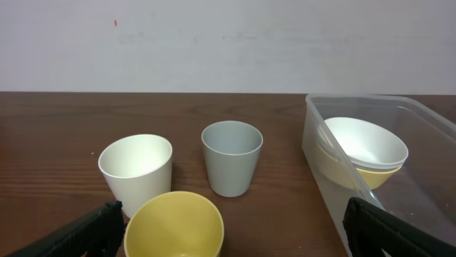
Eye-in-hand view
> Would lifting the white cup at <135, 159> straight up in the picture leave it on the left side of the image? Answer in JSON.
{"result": "yes"}
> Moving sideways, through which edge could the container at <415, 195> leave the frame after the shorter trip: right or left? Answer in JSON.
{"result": "right"}
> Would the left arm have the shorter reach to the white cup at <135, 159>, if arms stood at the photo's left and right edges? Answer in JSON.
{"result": "yes"}
